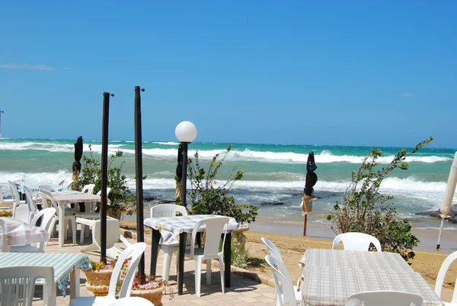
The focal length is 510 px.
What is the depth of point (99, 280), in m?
4.414
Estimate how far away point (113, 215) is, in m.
9.312
